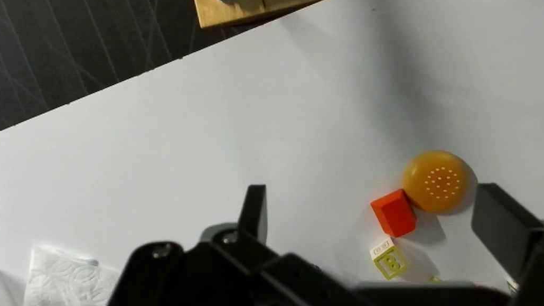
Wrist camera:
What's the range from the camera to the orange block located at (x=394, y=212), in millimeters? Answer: Around 425 mm.
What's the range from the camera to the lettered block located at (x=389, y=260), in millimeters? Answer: Around 434 mm.
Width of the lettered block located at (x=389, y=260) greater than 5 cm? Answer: No.
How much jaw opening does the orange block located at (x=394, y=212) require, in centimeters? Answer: Maybe 3.8 cm.
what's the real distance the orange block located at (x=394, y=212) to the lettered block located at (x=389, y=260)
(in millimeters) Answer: Looks like 56 mm.
